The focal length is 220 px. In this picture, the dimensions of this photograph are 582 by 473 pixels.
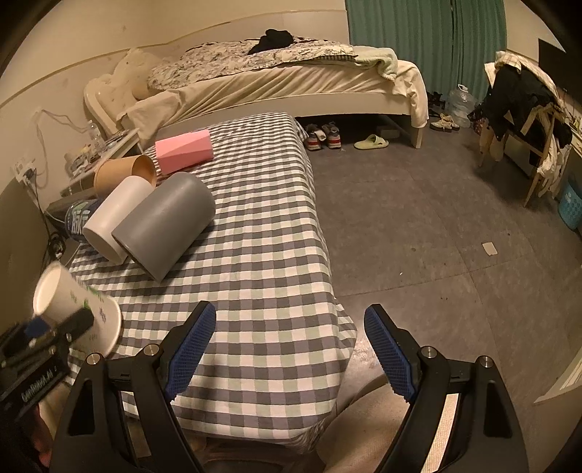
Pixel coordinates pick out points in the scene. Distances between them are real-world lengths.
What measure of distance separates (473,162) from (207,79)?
1.905 m

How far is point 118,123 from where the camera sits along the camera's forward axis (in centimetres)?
100.8

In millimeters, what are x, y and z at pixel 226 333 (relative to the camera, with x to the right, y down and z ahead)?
(-51, 70, 163)

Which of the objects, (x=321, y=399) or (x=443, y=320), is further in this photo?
(x=443, y=320)

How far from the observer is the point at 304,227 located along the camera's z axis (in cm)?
22.3

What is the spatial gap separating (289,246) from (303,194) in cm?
7.7

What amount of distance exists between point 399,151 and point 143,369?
1596 mm

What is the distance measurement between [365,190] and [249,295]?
39.19 inches

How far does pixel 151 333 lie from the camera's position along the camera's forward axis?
16.6 cm

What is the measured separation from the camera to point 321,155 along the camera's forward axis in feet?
4.231

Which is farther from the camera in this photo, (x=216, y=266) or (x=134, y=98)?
(x=134, y=98)

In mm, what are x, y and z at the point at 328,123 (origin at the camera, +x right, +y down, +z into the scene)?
(254, -811, 1331)

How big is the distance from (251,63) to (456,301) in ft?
4.966

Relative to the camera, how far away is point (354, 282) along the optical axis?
74.2cm

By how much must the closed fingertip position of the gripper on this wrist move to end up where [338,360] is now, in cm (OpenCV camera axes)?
(3.3, 4.5, 1.2)

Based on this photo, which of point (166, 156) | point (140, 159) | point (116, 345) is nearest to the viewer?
point (116, 345)

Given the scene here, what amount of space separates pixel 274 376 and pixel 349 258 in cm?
70.9

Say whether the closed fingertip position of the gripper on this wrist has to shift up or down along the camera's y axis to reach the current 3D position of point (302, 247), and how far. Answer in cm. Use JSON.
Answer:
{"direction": "up", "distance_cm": 3.4}

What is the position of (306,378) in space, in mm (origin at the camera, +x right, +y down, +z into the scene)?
(11, 92, 135)

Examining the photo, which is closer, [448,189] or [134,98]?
[448,189]

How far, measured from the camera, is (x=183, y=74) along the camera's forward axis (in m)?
1.062

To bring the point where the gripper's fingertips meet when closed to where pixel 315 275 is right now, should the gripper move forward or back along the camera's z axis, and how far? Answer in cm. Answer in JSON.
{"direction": "forward", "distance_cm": 5.8}

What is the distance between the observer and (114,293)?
0.651 ft

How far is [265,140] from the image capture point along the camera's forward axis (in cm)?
36.8

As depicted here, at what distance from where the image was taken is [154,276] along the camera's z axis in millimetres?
172

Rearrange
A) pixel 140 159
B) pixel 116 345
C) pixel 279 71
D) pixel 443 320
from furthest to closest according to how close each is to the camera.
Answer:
pixel 279 71 > pixel 443 320 > pixel 140 159 > pixel 116 345

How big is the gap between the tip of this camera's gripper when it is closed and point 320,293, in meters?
0.052
